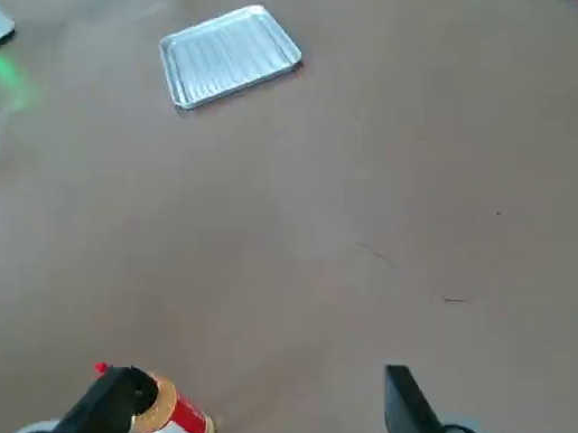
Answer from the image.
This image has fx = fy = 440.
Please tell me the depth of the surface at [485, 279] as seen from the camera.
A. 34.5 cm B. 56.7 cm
A
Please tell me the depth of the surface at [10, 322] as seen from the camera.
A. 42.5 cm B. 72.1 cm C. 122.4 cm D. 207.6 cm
A
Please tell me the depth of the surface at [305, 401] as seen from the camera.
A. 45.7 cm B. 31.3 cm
B
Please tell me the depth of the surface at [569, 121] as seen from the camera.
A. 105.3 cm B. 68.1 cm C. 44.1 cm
C
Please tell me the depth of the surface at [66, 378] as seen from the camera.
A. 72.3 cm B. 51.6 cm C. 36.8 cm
C
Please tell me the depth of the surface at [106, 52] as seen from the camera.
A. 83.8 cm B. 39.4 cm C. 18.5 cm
A
